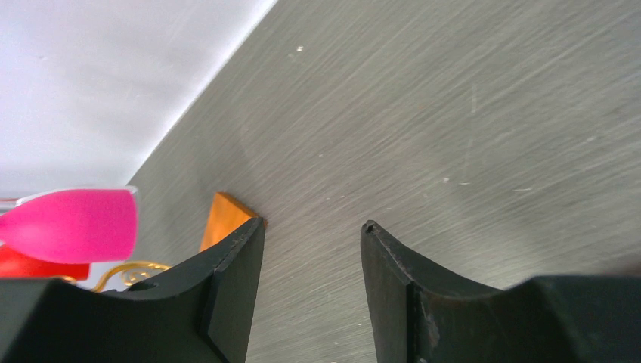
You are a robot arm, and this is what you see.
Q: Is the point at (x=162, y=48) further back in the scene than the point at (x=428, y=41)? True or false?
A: True.
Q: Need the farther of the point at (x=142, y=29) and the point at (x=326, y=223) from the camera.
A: point at (x=142, y=29)
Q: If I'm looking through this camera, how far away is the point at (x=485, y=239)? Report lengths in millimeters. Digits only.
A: 295
